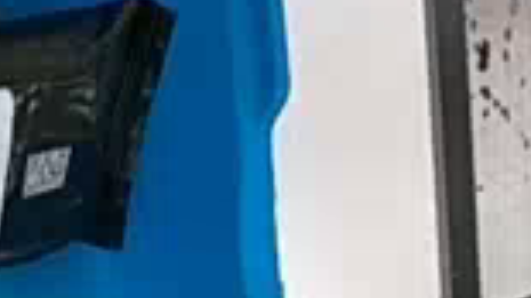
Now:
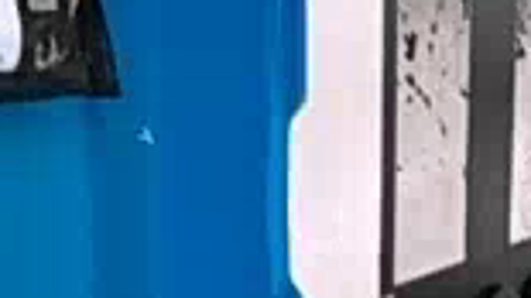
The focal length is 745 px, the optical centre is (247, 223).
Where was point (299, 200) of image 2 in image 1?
[323, 235]
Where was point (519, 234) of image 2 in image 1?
out of view
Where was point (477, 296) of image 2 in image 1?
out of view
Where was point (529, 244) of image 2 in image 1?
out of view
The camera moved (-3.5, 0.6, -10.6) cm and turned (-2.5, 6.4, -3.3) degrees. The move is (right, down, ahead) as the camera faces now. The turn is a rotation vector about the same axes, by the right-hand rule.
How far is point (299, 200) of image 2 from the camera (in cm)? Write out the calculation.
Match in image 1: (323, 235)
Lens distortion: small
With the camera's turn undone = (323, 235) rotated by (2.5, -6.4, 3.3) degrees = (240, 204)
Parallax in x = 240 - 299 = -59 px
Pixels from centre = 240 - 247 = -7 px
Depth = (focal length * move right - pixels from centre * move ahead) / parallax = (745 * (-3.5) - (-7) * (-10.6)) / (-59) = (-2607.5 - 74.2) / (-59) = -2681.7 / (-59) = 45.5 cm
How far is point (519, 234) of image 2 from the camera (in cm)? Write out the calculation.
Match in image 1: out of view, so can't triangulate
Depth by eye: about 256.9 cm
